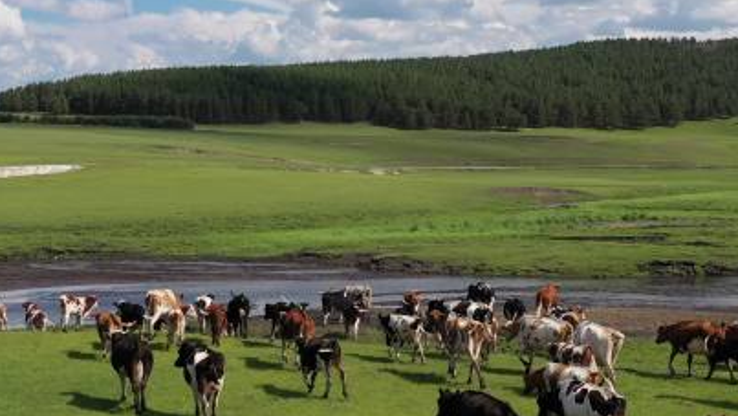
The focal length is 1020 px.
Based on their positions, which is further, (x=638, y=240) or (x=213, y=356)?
(x=638, y=240)

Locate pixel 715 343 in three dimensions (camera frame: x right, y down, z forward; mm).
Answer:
(8759, 3431, 25604)

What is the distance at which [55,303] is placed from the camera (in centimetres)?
4242

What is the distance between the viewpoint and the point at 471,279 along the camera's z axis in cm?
5018

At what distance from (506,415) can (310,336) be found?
11.6m

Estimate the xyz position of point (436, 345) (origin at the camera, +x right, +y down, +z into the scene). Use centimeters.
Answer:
(202, 409, 3020)

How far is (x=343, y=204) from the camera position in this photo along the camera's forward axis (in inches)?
3068

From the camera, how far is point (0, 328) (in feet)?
110

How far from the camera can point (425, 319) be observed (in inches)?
1128

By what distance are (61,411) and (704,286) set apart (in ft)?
112

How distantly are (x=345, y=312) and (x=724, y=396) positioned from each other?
1290 centimetres

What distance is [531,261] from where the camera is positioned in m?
53.5

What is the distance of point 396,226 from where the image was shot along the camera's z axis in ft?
225

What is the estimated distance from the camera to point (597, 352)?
24.7 meters

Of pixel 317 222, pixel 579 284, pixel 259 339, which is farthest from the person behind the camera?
pixel 317 222

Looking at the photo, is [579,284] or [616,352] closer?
[616,352]

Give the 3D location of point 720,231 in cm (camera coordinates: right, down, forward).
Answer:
(2157, 147, 6213)

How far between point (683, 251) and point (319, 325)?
2709 cm

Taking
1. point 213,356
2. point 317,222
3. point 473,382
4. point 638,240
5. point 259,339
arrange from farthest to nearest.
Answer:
1. point 317,222
2. point 638,240
3. point 259,339
4. point 473,382
5. point 213,356

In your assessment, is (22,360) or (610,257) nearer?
(22,360)

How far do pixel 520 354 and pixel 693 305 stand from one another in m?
16.1

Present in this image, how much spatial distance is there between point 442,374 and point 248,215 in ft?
156

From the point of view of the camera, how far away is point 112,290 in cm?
4625
